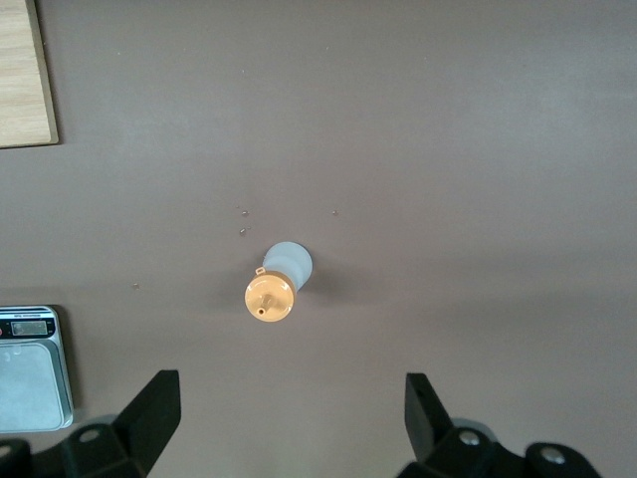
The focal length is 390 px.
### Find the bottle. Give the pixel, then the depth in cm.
278,283, 41.2 cm

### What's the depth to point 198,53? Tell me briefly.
Somewhere near 52.5 cm.

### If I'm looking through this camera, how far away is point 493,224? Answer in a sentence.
It's 54.2 cm away.

